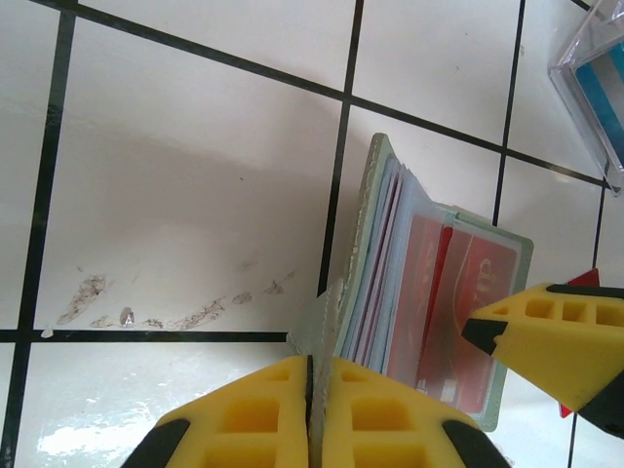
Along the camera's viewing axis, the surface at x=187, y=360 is 13.7 cm out.
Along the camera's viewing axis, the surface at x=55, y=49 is 11.4 cm out.
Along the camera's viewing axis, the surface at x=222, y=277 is 14.1 cm out.
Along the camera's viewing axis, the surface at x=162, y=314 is 13.2 cm out.
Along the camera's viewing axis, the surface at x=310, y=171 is 15.4 cm out.
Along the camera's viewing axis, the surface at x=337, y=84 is 15.8 cm out.
